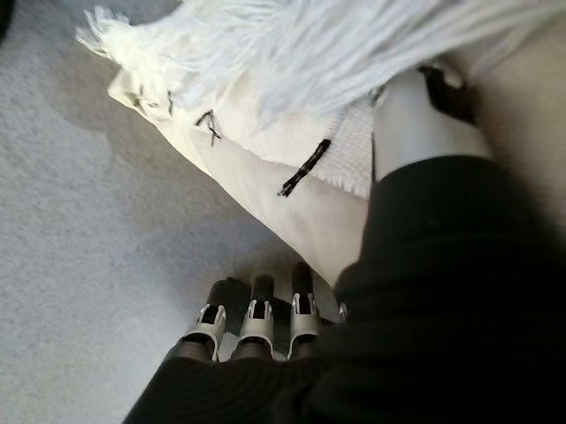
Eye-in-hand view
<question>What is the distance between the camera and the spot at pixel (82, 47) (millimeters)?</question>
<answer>221 mm, roughly.</answer>
